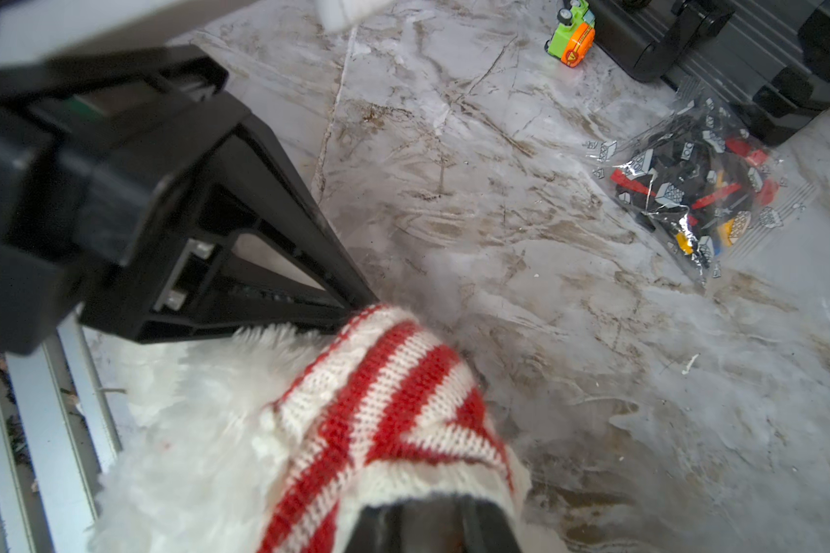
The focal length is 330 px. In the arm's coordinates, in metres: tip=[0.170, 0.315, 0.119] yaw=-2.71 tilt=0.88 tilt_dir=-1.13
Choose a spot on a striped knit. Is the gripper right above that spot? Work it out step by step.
Striped knit: pixel (381, 417)
Spot straight below the gripper: (427, 477)
Error right in the image ≈ -0.012 m
Error up in the image ≈ 0.014 m
Image right, in the arm's axes = (cos(yaw), sin(yaw)) = (cos(-2.71), sin(-2.71)) = (-0.908, -0.418)
Image up, in the arm's axes = (-sin(yaw), cos(yaw)) = (0.418, -0.908)
Move = error right × image right + error up × image up = -0.012 × (-0.908, -0.418) + 0.014 × (0.418, -0.908) = (0.017, -0.008) m
Target = tip + move = (0.170, 0.315) + (0.017, -0.008) = (0.187, 0.307) m
Distance to move = √(0.017² + (-0.008)²) = 0.019 m
Lined up (within 0.02 m)? 0.019 < 0.02, so yes
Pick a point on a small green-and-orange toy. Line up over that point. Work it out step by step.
Small green-and-orange toy: pixel (573, 37)
Spot straight below the gripper: (427, 477)
Error right in the image ≈ 0.127 m
Error up in the image ≈ 0.312 m
Image right, in the arm's axes = (cos(yaw), sin(yaw)) = (cos(-2.71), sin(-2.71)) = (-0.908, -0.418)
Image up, in the arm's axes = (-sin(yaw), cos(yaw)) = (0.418, -0.908)
Move = error right × image right + error up × image up = 0.127 × (-0.908, -0.418) + 0.312 × (0.418, -0.908) = (0.015, -0.336) m
Target = tip + move = (0.170, 0.315) + (0.015, -0.336) = (0.185, -0.021) m
Distance to move = √(0.015² + (-0.336)²) = 0.336 m
Lined up already (within 0.02 m)? 0.336 ≥ 0.02, so no
